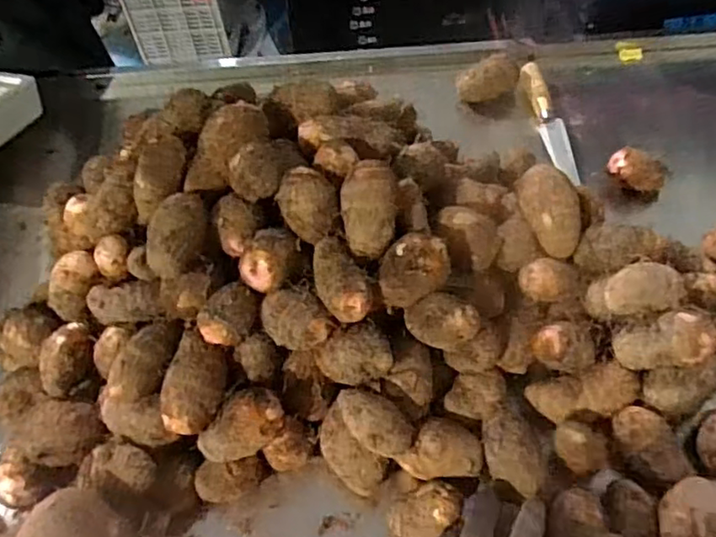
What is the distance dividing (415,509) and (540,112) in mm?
494

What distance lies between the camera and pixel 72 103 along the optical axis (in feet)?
2.86

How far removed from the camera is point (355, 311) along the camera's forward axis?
0.45 m

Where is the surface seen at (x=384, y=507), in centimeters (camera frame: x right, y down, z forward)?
(2.1, 19.2, 49.7)

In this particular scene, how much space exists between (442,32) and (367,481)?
123.6cm

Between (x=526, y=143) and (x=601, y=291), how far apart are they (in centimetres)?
27.0

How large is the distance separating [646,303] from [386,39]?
115.3cm

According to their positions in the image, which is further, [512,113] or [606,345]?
[512,113]

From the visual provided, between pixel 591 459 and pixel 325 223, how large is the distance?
0.27 m

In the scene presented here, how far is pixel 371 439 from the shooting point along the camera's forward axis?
444 mm

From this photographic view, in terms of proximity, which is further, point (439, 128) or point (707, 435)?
point (439, 128)

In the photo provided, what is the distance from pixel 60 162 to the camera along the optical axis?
837mm

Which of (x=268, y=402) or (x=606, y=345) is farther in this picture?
(x=606, y=345)

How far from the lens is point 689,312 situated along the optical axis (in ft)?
1.60

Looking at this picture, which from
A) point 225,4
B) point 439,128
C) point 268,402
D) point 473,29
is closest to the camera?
point 268,402

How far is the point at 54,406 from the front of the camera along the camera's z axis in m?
0.48

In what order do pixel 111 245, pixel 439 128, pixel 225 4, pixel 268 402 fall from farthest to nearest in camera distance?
pixel 225 4
pixel 439 128
pixel 111 245
pixel 268 402

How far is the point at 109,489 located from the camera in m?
0.45

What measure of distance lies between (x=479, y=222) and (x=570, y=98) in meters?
0.36

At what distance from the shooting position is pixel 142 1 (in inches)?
75.11

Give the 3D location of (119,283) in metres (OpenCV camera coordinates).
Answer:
(-0.197, 0.012, 0.510)

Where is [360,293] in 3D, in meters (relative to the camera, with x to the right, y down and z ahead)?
(0.002, 0.018, 0.452)

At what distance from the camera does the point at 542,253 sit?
0.54m
